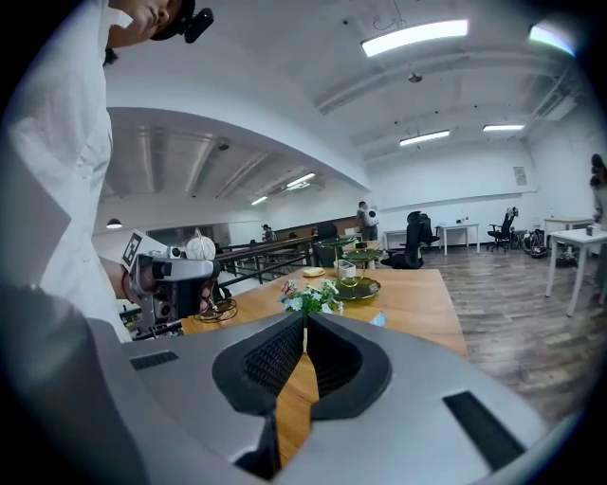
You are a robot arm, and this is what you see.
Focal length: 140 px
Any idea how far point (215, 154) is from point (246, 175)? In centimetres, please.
148

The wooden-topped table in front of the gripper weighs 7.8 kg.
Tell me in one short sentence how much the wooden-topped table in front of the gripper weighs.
The table weighs 7.8 kg.

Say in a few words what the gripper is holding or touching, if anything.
Stem of the flowers

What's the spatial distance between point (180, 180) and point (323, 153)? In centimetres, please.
522

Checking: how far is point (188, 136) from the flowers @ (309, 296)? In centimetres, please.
397

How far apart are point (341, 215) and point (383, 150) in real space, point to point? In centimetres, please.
268

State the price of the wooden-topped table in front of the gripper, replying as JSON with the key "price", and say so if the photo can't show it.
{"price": "can't tell from the photo"}

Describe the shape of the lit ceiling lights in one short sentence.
The ceiling lights are long, narrow rectangles.

